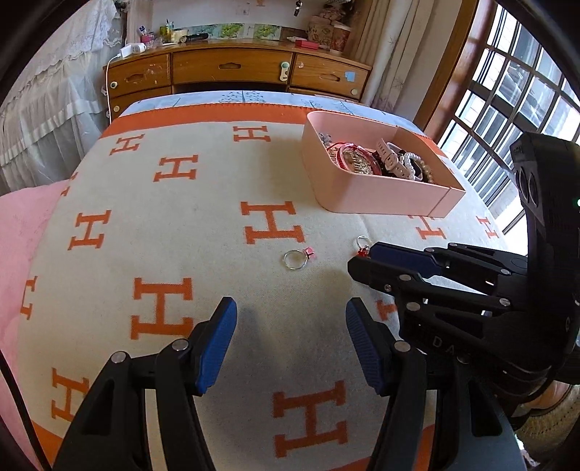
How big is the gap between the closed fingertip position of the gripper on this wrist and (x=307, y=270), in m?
0.037

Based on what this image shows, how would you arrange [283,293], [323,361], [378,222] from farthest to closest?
1. [378,222]
2. [283,293]
3. [323,361]

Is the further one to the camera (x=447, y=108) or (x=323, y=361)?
(x=447, y=108)

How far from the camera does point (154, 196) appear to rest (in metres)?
0.175

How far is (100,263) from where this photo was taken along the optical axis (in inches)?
5.12

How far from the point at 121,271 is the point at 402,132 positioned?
1.197 ft

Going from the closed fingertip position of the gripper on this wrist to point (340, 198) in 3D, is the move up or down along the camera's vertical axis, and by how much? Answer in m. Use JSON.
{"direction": "up", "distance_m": 0.076}

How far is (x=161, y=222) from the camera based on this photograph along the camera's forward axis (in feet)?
0.531

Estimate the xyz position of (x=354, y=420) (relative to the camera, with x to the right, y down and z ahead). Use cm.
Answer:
(4.1, 11.0, 10.4)

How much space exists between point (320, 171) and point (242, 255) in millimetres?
101

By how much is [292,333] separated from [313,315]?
1.9 cm

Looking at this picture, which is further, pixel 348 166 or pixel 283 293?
pixel 348 166

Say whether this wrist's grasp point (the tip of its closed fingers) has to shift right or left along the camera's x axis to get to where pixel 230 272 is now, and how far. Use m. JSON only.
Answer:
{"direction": "left", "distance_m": 0.040}

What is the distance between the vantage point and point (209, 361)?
7.3 cm

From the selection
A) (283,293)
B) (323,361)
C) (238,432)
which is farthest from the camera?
(283,293)

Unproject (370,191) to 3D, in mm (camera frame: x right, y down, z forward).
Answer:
(71, -47, 179)

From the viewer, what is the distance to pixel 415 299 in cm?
9.9

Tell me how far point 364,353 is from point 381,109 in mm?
1096

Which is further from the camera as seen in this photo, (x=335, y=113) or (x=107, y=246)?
(x=335, y=113)

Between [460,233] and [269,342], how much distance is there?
0.869 feet

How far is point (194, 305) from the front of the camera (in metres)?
0.132

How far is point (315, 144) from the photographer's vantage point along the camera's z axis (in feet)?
0.638

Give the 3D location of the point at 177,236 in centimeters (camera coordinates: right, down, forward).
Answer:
(-8.6, -0.7, 15.7)

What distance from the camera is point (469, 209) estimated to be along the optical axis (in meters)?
0.267

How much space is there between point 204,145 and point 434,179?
0.960 feet

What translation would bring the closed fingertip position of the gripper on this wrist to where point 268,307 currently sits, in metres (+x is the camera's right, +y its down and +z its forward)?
(-0.013, 0.005, 0.010)

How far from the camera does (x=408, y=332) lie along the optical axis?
87 mm
